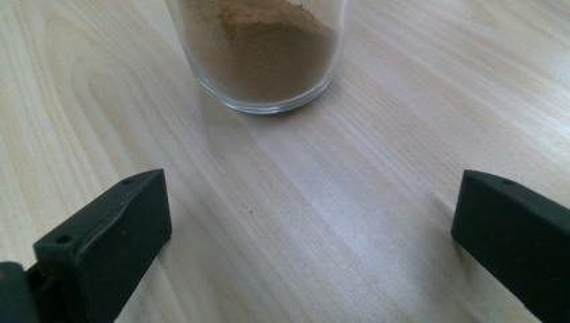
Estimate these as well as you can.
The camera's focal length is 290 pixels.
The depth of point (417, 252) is 0.127 meters.
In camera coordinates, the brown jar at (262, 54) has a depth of 0.120 meters.
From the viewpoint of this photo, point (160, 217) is 0.090 meters away.
